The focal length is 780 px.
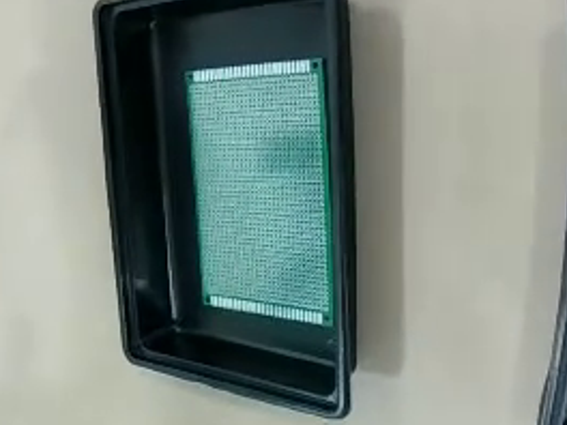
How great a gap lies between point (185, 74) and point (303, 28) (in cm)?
7.3

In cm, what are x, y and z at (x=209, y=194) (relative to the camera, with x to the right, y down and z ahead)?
(-3.7, -0.9, 38.2)

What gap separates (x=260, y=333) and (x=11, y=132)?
22.5cm

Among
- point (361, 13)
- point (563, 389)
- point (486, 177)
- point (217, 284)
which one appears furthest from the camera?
point (217, 284)

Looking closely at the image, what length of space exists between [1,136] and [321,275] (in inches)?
10.14

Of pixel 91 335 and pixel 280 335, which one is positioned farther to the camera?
pixel 91 335

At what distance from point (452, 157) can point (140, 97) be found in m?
0.163

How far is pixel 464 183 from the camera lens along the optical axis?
302 mm

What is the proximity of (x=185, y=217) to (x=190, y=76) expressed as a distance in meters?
0.073

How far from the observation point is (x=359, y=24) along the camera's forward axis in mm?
318

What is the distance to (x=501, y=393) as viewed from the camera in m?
0.304

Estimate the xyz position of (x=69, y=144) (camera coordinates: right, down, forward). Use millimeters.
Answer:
(-125, -42, 444)

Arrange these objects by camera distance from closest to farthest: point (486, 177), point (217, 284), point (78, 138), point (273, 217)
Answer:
point (486, 177)
point (273, 217)
point (217, 284)
point (78, 138)

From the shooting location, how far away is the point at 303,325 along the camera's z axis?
359 millimetres

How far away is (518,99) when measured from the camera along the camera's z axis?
28.3 centimetres

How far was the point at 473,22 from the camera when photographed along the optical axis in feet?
0.944

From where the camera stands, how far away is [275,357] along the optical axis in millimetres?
366

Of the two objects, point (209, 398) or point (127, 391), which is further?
point (127, 391)

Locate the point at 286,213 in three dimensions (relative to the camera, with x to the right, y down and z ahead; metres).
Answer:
(0.002, 0.000, 0.355)

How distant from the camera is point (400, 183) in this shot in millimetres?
319

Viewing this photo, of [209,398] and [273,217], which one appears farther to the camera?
[209,398]

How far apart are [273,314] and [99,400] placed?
0.164m

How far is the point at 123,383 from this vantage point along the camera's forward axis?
1.478 feet
